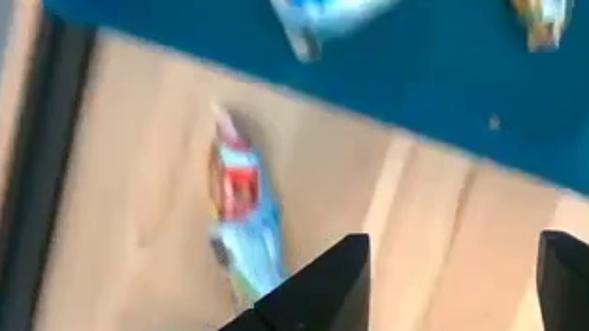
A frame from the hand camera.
Question: What's the distance to pixel (x=392, y=328) from the camera position, in inches?
Answer: Depth: 12.7 inches.

Question: For the log: distance between pixel (x=303, y=292) and pixel (x=285, y=192), in inches?
Answer: Close to 9.1 inches.

Question: how far away is pixel (x=369, y=168) from the camera in this shot
Use inches.
Answer: Somewhere near 12.1 inches.

